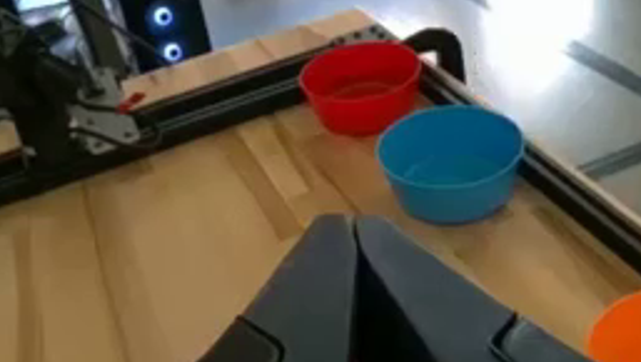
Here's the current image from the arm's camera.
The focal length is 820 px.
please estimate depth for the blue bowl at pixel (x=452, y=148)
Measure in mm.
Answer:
703 mm
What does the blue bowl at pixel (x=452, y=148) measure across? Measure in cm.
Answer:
10.9 cm
